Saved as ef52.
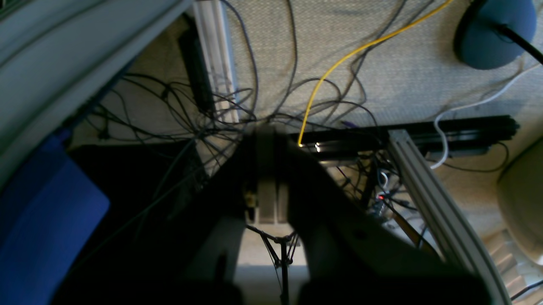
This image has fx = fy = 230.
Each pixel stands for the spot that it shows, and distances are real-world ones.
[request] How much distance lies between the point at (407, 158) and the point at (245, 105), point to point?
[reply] 50.1 cm
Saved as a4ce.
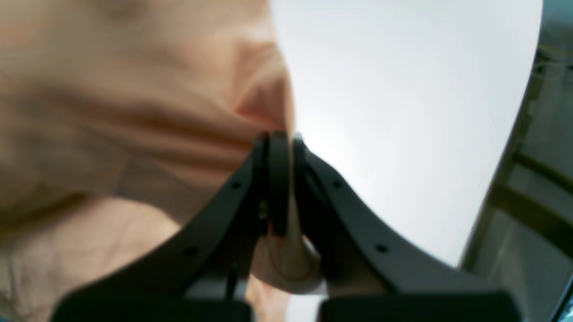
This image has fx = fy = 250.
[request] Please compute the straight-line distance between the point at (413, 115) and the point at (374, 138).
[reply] 4.5 cm
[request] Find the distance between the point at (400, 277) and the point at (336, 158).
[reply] 17.1 cm
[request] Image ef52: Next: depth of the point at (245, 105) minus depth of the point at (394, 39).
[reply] 12.7 cm
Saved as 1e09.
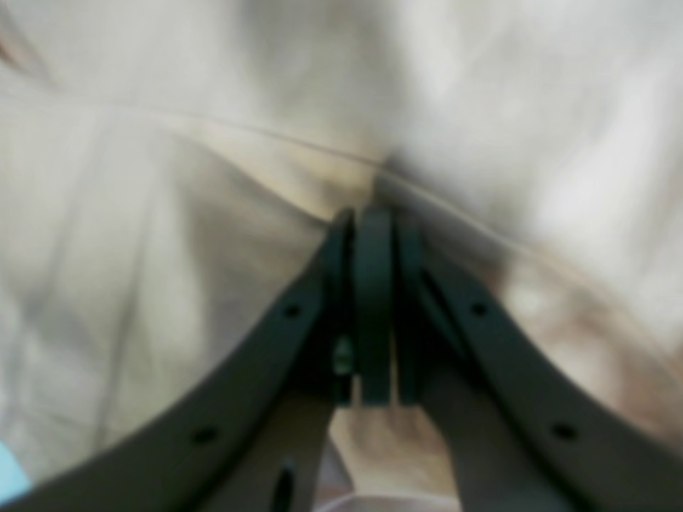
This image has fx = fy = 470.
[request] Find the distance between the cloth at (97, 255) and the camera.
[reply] 15.5 cm
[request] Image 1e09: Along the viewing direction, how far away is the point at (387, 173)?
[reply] 12.1 cm
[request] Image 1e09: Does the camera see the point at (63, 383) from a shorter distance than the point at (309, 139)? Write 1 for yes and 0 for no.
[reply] 0
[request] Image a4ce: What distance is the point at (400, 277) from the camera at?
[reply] 5.1 cm
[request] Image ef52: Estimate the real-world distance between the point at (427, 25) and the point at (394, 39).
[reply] 7.8 cm
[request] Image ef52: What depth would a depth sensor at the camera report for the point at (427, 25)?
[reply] 56.6 cm
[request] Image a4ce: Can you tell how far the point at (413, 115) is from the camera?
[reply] 23.2 cm
